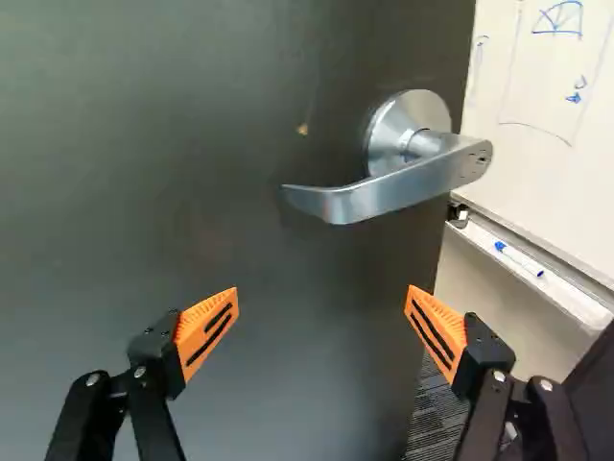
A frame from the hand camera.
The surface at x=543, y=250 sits 0.53 metres from the camera.
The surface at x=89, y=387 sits 0.09 metres from the camera.
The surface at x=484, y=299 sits 0.84 metres from the camera.
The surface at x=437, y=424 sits 0.82 metres from the camera.
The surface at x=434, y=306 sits 0.15 metres from the camera.
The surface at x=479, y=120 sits 0.62 metres from the camera.
